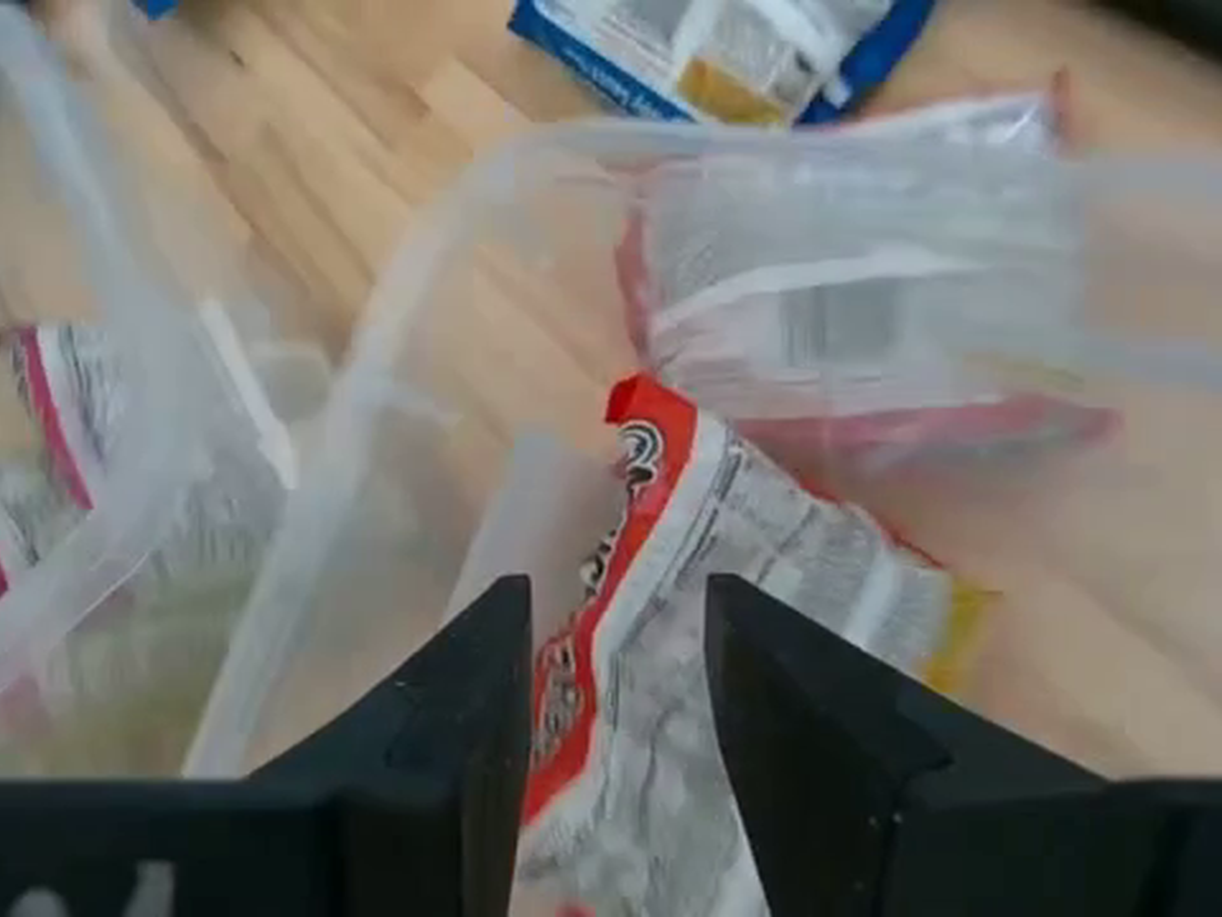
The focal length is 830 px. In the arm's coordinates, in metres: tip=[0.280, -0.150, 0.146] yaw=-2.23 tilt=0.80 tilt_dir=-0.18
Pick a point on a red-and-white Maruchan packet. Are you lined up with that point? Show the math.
Red-and-white Maruchan packet: at (614, 691)
Spot straight below the gripper: (809, 684)
Error right in the picture ≈ -0.026 m
Error up in the picture ≈ -0.007 m
Picture right, in the arm's axes = (cos(yaw), sin(yaw)) = (cos(-2.23), sin(-2.23)) = (-0.612, -0.790)
Picture up, in the arm's axes = (-sin(yaw), cos(yaw)) = (0.790, -0.612)
Move = error right * picture right + error up * picture up = -0.026 * (-0.612, -0.790) + (-0.007) * (0.790, -0.612) = (0.010, 0.025) m
Goal = tip + move = (0.280, -0.150) + (0.010, 0.025) = (0.290, -0.125) m
Length of the move = sqrt(0.010^2 + 0.025^2) = 0.027 m
Lined up (within 0.02 m)? 0.027 >= 0.02, so no
